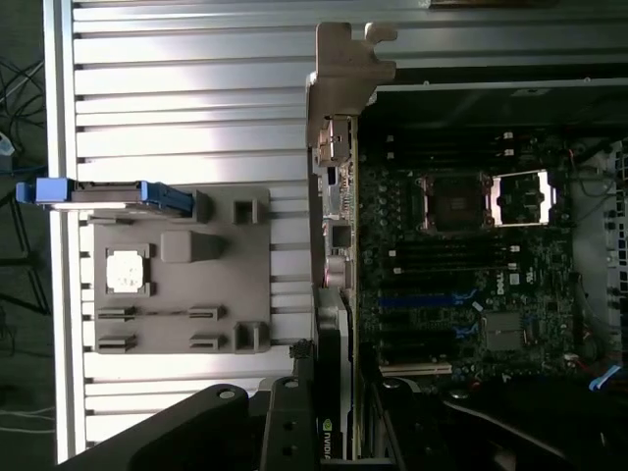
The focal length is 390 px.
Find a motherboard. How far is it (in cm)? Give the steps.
Pixel: (465, 293)
Opposite edges: (462, 130), (470, 381)
Span in pixels = sqrt((470 - 462)^2 + (381 - 130)^2) = 251 px
Physical span: about 30.5 cm
Depth = focal length * physical span / span in pixels = 390 * 30.5 / 251 = 47.4 cm
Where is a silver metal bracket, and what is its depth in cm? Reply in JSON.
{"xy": [349, 73], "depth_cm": 12.0}
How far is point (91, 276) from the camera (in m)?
0.489
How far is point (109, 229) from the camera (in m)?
0.479
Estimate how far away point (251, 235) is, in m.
0.483
